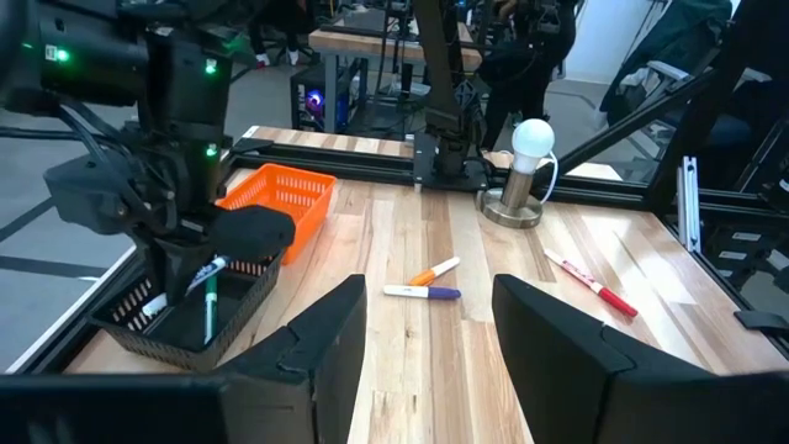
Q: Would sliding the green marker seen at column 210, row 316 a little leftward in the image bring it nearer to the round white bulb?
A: no
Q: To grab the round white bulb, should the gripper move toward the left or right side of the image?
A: right
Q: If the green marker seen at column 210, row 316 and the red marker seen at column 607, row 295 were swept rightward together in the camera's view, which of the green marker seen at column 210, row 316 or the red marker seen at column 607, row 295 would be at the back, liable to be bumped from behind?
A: the green marker
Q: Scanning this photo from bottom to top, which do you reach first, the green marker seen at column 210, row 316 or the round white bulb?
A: the green marker
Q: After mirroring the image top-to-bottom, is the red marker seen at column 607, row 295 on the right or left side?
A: right
